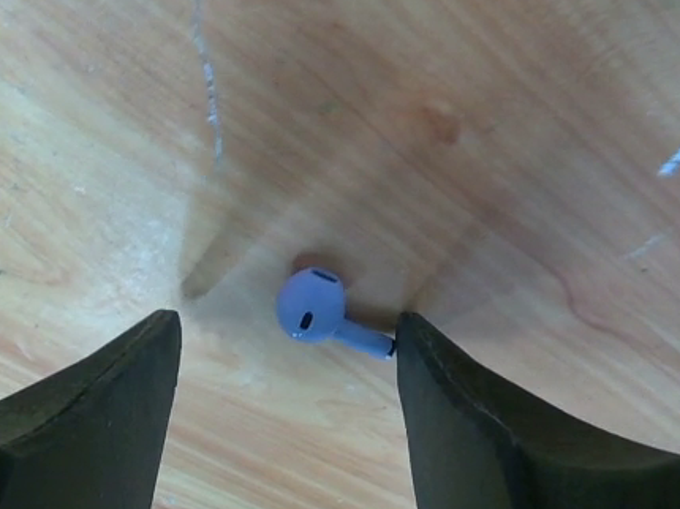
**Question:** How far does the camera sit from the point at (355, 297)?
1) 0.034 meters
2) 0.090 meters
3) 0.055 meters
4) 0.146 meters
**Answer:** 4)

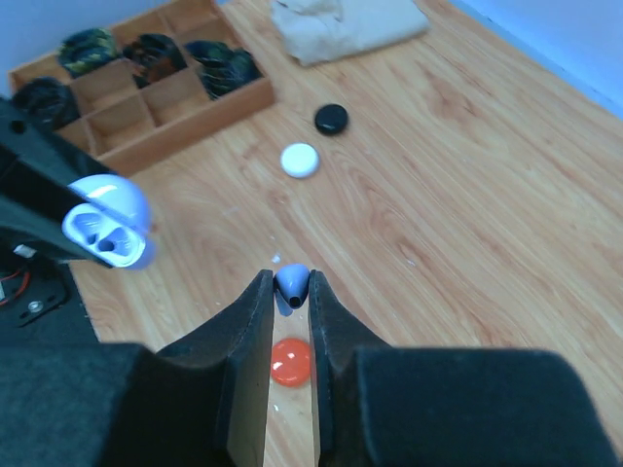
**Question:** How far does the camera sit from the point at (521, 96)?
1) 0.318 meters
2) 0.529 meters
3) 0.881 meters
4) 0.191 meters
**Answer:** 2)

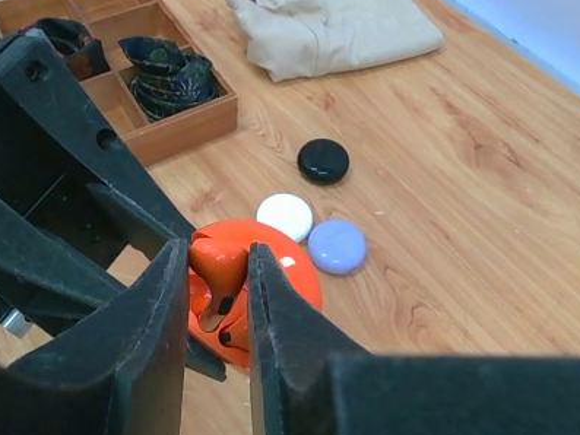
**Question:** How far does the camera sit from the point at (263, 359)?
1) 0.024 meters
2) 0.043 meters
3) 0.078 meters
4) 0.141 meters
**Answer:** 3)

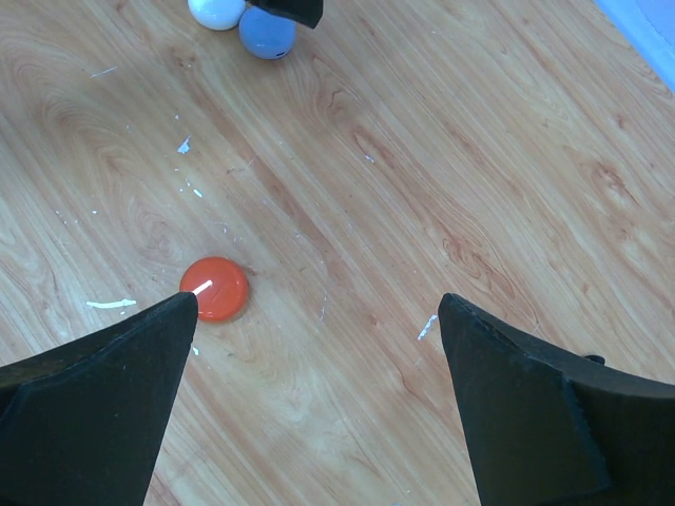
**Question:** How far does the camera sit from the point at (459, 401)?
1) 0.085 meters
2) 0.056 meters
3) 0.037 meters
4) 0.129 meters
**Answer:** 4)

